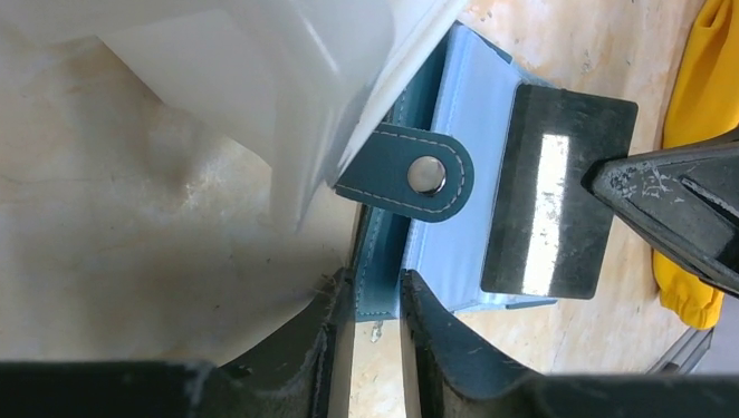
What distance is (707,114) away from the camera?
325 millimetres

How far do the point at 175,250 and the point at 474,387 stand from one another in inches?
3.05

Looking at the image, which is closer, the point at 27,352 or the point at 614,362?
the point at 27,352

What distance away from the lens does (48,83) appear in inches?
3.55

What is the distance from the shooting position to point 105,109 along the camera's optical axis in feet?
0.321

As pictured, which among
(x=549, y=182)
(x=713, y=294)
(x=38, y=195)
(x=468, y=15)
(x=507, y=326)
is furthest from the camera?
(x=713, y=294)

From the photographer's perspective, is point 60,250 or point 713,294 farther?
point 713,294

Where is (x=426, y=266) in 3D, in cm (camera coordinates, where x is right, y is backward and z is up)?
(1.9, -15.9, -1.9)

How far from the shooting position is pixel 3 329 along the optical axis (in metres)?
0.092

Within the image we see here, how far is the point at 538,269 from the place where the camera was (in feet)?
0.653

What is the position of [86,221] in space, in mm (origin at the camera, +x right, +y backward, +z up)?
(-58, -99, -3)

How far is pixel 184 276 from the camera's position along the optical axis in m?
0.116

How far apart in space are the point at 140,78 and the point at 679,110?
363mm

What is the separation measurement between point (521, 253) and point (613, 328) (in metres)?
0.214

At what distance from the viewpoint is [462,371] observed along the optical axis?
7.7 centimetres

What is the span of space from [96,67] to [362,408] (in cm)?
13.5

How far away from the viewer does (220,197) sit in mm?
119

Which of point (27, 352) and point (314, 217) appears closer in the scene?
point (27, 352)

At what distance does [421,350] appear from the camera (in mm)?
100

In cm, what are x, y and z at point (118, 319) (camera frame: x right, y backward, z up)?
(-5.6, -10.7, -2.5)

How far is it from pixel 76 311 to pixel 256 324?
4.5 centimetres

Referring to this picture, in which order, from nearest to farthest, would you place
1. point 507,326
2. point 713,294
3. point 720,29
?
1. point 507,326
2. point 720,29
3. point 713,294

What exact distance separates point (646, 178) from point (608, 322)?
0.193 metres
